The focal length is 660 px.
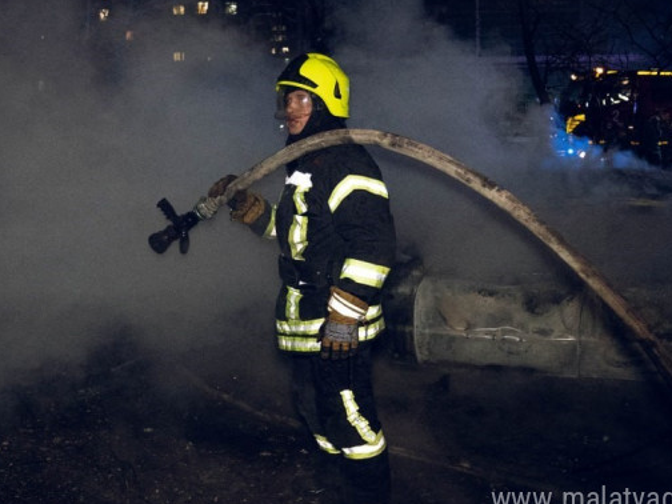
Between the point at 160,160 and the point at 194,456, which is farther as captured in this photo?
the point at 160,160

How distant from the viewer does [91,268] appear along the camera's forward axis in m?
6.33

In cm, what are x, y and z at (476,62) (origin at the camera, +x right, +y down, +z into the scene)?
(197, -270, 964)

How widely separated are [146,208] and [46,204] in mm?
966

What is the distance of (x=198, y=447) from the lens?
3660 millimetres

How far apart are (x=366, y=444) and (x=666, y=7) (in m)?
24.4

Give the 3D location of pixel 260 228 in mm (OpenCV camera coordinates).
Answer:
(-370, -113, 3173)

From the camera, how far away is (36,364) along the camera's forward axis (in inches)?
184

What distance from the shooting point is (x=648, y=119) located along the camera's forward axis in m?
11.7

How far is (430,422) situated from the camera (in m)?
4.14

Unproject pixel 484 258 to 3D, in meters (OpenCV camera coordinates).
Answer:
(0.97, 0.04, 4.53)

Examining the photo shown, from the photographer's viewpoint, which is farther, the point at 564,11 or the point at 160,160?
the point at 564,11

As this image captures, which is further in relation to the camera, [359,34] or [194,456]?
[359,34]

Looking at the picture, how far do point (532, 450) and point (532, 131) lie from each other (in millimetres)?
4769

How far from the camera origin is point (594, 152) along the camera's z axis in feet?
37.1

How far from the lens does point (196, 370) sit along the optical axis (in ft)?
15.9

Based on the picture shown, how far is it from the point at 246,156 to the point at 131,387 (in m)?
3.32

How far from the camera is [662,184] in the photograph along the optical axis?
5828mm

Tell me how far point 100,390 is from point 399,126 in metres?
5.01

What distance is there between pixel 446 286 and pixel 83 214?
3.74 meters

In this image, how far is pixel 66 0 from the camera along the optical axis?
20.7 ft

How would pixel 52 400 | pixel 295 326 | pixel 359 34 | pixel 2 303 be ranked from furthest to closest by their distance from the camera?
pixel 359 34 → pixel 2 303 → pixel 52 400 → pixel 295 326

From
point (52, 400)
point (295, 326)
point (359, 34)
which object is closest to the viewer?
point (295, 326)
